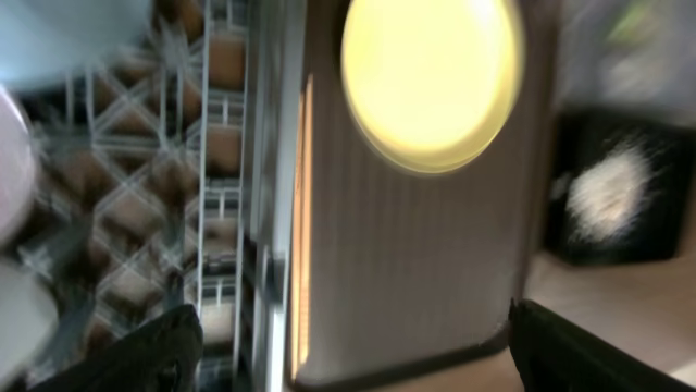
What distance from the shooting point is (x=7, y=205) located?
15.8 cm

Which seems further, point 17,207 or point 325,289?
point 325,289

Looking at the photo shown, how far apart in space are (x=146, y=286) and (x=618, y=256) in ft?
1.914

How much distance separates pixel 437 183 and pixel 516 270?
0.165 metres

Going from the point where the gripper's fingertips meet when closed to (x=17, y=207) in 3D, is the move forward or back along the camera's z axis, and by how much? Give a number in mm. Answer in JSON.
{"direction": "forward", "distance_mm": 68}

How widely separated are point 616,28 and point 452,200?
27.0 centimetres

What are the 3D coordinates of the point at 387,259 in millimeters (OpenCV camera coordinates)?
(36, 61, 344)

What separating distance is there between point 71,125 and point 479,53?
0.338m

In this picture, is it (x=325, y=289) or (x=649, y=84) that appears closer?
(x=325, y=289)

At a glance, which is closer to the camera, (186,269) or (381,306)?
(186,269)

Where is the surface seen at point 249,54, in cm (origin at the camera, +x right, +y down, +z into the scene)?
(-6.9, -9.6, 24.0)

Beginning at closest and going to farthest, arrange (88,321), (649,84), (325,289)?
(88,321)
(325,289)
(649,84)

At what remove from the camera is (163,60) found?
227mm

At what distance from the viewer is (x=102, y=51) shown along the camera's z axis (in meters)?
0.166

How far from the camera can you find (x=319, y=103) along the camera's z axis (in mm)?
288

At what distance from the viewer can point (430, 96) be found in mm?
329

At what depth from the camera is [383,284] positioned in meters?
0.346

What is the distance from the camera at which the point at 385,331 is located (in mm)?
357

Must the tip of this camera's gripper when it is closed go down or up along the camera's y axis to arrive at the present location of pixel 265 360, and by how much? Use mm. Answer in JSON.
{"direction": "down", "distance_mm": 62}

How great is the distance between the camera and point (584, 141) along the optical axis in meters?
0.420

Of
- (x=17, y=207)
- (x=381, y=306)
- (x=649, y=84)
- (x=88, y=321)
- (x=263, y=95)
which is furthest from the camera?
(x=649, y=84)

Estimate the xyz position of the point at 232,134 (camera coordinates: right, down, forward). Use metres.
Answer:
(-0.087, -0.046, 0.260)

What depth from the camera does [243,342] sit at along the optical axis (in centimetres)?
27.9

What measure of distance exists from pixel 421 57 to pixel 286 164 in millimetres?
195

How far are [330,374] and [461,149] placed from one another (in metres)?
0.251

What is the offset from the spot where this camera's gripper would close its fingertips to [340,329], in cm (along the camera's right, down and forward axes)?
(-0.8, 9.2, 24.0)

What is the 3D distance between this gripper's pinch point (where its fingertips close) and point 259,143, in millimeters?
150
